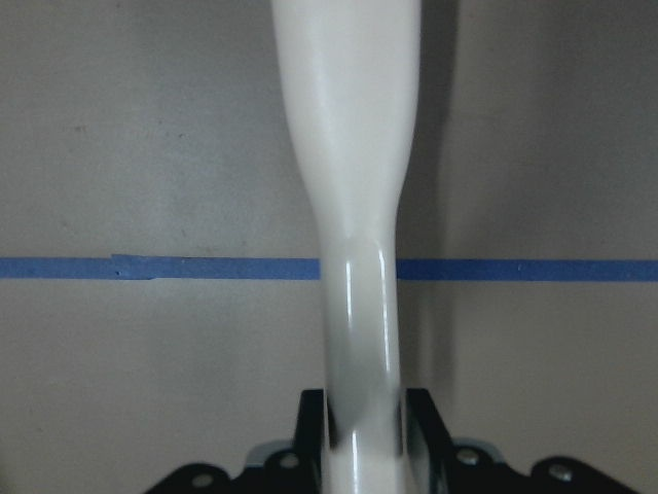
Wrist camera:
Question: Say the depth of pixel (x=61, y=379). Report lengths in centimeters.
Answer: The camera is 22.5 centimeters from pixel (x=61, y=379).

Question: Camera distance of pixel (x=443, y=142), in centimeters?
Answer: Looks like 18.7 centimeters.

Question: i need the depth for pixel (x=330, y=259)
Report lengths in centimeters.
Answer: Roughly 13.0 centimeters from the viewpoint.

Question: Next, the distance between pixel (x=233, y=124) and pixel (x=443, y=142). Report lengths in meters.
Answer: That's roughly 0.082 meters.

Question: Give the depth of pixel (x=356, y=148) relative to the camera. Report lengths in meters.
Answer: Around 0.122 meters.

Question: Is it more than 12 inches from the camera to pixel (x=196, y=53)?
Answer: No

